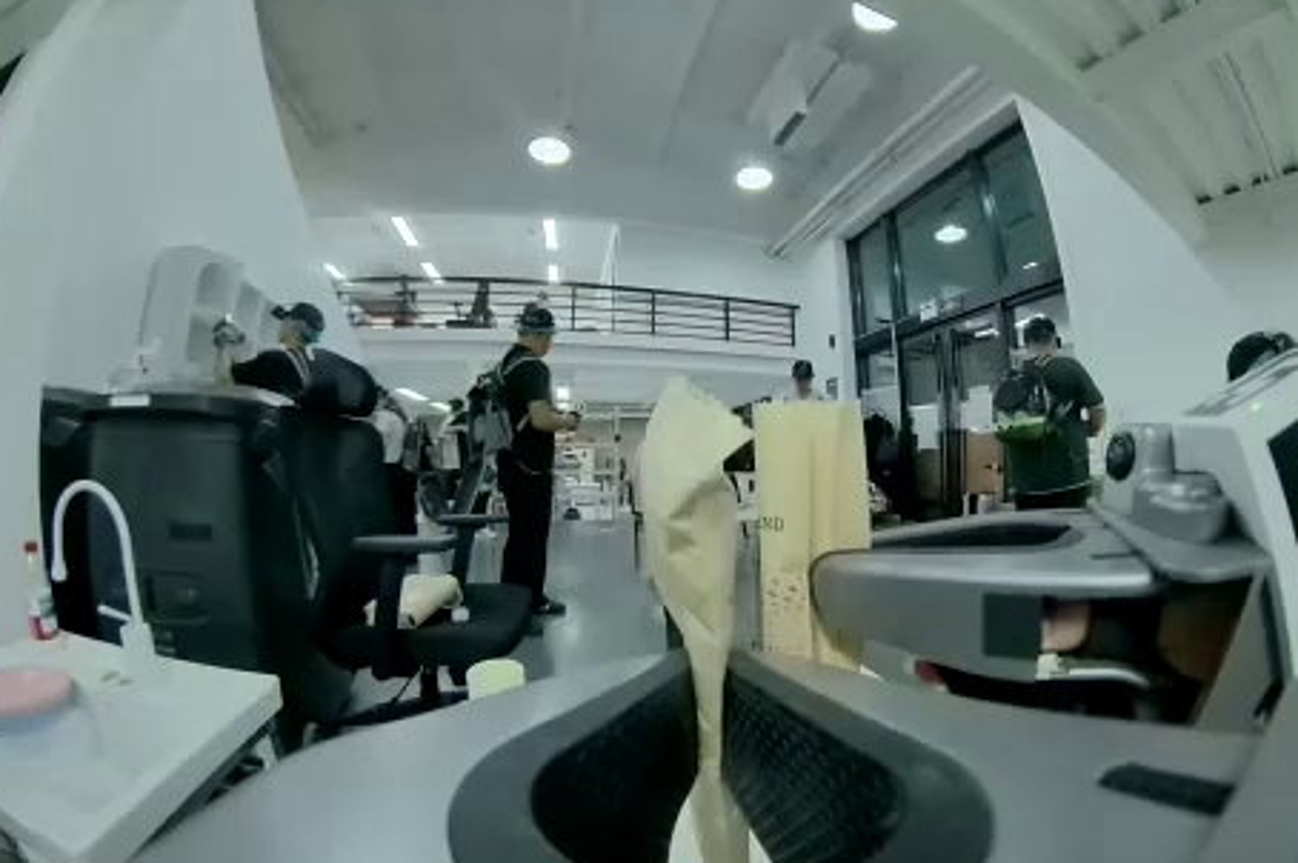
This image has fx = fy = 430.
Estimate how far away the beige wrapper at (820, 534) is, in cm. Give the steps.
True span ≈ 3.9 cm
Edges: (760, 537), (866, 533)
Span in the image = √((866 − 760)² + (537 − 533)²) = 106 px
Depth = focal length × true span ÷ span in the image = 430 × 3.9 ÷ 106 = 15.8 cm
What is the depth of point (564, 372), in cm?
620.9
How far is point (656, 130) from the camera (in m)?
5.28
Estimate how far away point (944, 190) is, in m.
4.66
